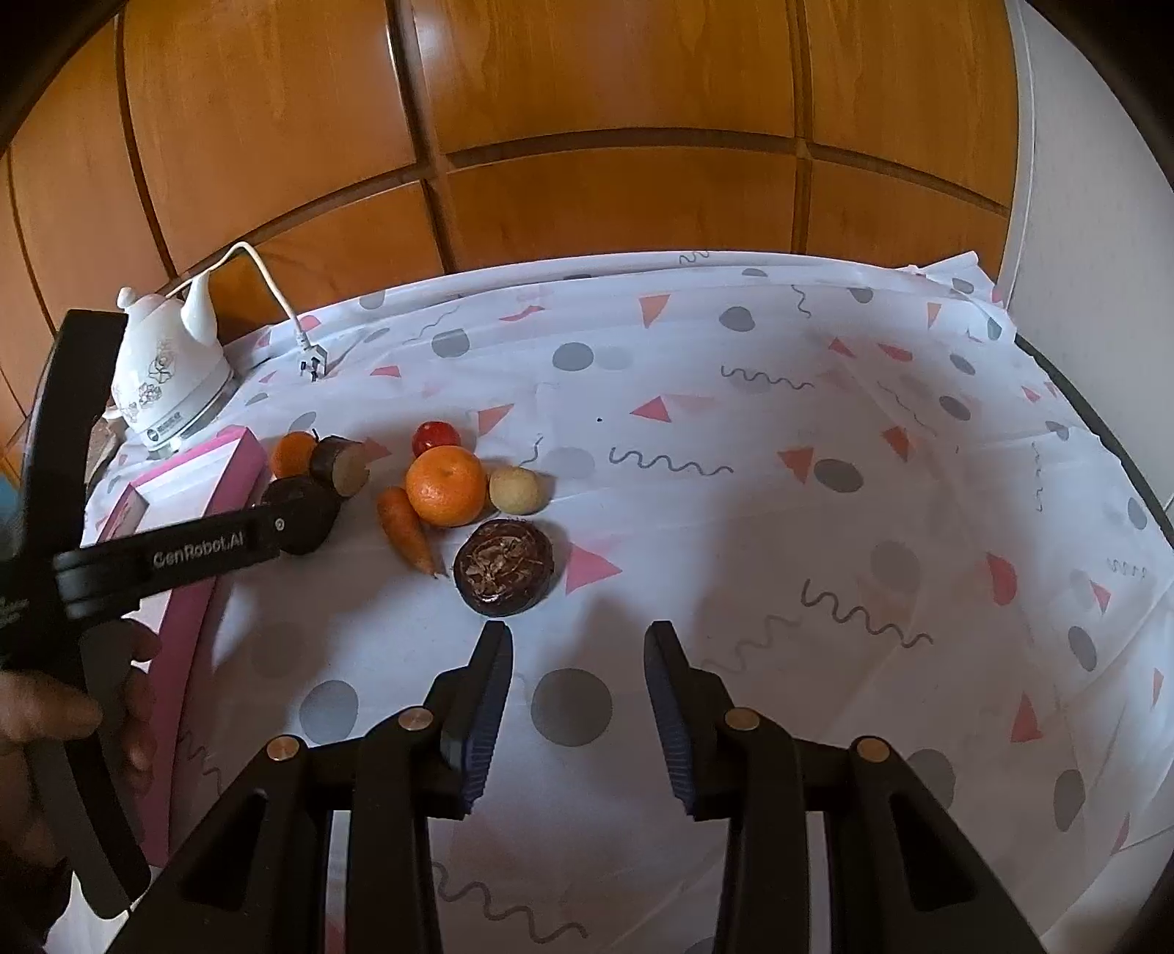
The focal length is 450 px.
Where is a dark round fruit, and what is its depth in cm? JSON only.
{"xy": [503, 568], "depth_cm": 17.9}
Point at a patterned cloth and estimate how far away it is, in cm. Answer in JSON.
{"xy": [817, 465], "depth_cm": 23.0}
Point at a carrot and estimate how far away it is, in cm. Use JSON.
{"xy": [397, 518], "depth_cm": 20.9}
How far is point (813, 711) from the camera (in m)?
0.142
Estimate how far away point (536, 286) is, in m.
0.405
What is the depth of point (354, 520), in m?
0.231
